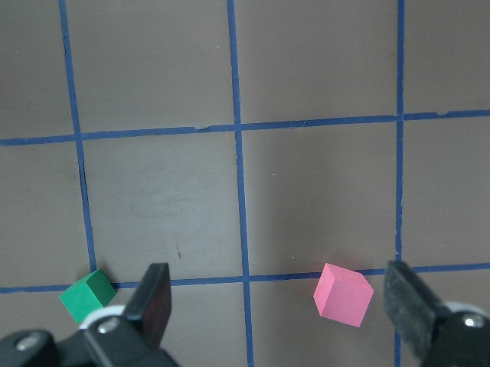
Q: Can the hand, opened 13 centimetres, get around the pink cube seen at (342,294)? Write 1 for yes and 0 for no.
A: 1
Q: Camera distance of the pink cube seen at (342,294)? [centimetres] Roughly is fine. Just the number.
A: 50
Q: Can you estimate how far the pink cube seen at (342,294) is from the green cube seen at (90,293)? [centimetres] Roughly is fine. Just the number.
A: 36
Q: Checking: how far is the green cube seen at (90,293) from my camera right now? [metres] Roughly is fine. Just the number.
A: 0.52
